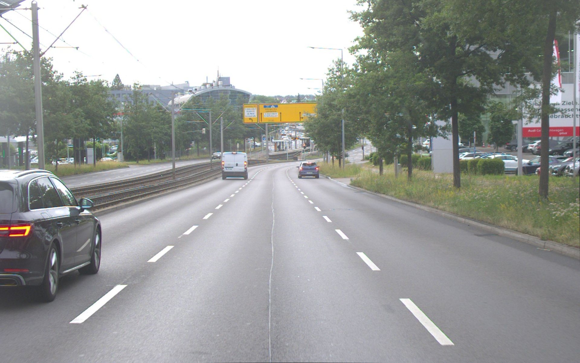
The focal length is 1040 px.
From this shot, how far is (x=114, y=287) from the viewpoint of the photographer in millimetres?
12536

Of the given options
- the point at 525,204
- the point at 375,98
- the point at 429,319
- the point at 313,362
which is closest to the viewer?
the point at 313,362

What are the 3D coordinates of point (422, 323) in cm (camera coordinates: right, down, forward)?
(128, 138, 988)

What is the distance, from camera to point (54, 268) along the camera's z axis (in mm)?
10953

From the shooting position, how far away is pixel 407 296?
38.9 ft

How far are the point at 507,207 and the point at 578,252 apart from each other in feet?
28.1

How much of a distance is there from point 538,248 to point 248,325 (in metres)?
9.72

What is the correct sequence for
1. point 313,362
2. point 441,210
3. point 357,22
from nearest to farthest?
point 313,362
point 441,210
point 357,22

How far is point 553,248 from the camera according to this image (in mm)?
18092

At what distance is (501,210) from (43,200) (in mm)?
16587

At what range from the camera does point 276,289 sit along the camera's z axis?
12.5 metres

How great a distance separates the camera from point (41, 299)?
10280 millimetres

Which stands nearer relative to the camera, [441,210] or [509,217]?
[509,217]

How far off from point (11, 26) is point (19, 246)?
98.3 feet

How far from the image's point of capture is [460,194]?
3265cm

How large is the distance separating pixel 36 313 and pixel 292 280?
4137mm

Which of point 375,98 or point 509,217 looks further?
point 375,98

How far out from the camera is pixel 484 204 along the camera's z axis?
27820 mm

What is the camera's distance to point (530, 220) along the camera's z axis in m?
22.2

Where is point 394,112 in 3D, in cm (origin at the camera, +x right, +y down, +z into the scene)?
(563, -345, 5499)

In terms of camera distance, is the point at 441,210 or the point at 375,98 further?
the point at 375,98

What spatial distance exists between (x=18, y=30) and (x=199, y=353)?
105 feet

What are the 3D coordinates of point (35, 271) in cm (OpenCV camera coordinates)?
(-241, 88, 985)
